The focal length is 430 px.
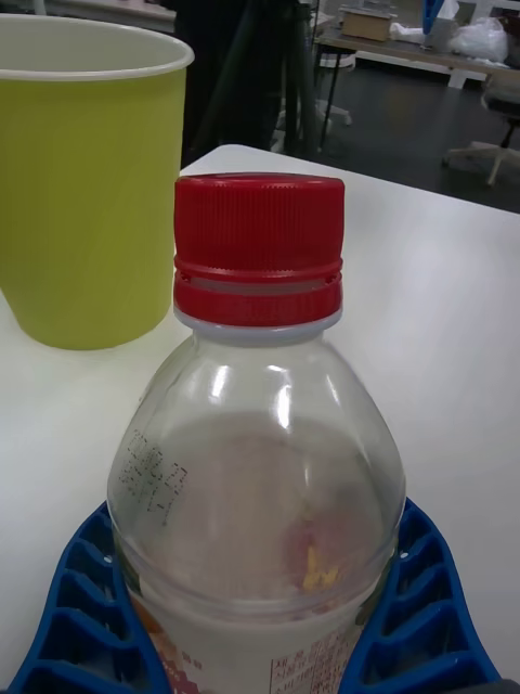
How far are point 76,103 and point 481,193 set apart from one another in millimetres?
3176

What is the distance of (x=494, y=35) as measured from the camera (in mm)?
2098

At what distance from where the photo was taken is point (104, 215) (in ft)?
1.019

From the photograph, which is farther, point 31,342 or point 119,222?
point 31,342

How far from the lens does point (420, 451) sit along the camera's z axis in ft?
1.156

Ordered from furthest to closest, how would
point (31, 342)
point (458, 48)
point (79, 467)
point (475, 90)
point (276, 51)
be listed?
point (475, 90) → point (458, 48) → point (276, 51) → point (31, 342) → point (79, 467)

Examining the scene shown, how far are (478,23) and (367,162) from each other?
1047mm

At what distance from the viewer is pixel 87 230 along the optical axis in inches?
12.31

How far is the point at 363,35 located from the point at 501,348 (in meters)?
2.489

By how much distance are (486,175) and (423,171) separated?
0.495 meters

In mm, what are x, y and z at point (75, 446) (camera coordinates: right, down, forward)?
(-140, 74, 324)

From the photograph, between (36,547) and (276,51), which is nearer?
(36,547)

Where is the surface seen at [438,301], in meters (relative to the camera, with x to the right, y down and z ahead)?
(0.219, -0.057, 0.516)

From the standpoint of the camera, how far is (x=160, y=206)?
0.346 meters

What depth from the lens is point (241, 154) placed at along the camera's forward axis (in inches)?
32.06

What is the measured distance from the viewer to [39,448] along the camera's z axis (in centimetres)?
31.9

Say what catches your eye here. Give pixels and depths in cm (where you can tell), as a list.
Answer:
- green bin [88, 195]: 29.4 cm
- bottle [260, 488]

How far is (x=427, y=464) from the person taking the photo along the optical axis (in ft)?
1.126
